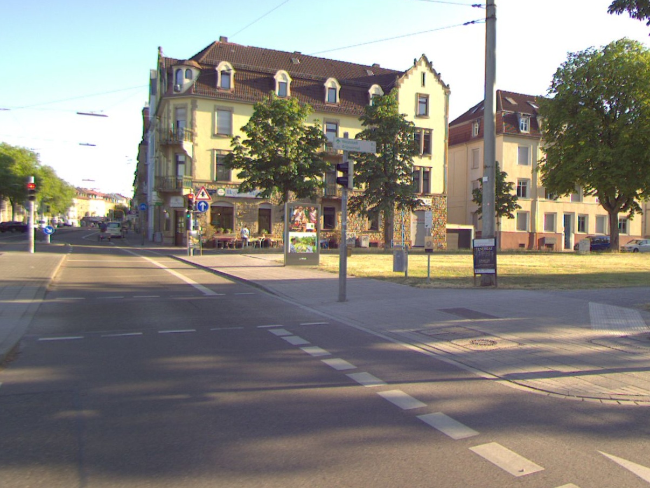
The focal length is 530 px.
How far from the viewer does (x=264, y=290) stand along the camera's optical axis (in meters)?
13.5

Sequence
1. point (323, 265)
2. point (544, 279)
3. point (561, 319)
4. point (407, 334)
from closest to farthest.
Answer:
point (407, 334)
point (561, 319)
point (544, 279)
point (323, 265)

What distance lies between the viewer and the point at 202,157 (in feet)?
142

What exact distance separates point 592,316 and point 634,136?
31.2 meters

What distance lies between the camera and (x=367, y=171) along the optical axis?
32496 millimetres

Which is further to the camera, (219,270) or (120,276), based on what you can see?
(219,270)

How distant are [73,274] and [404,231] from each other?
3502 centimetres

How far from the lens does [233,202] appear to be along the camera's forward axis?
4422cm

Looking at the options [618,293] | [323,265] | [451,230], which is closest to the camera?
[618,293]

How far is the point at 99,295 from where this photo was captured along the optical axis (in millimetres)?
12219

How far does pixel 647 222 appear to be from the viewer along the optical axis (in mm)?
62662

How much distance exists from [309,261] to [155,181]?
3379cm

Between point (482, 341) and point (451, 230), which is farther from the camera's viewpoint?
point (451, 230)

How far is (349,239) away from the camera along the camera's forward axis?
4677 centimetres

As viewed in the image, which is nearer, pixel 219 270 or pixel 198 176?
pixel 219 270

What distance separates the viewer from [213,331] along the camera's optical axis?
326 inches

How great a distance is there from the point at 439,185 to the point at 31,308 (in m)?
43.0

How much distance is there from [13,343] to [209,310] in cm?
369

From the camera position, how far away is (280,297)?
12646 mm

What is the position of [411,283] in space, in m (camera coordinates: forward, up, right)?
(14.07, -1.02, 2.32)

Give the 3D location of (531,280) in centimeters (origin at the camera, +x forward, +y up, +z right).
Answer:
(1586, -109, 643)

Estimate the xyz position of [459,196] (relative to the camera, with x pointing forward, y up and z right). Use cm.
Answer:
(5870, 515, 1530)

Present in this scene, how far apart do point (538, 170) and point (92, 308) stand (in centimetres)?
4311
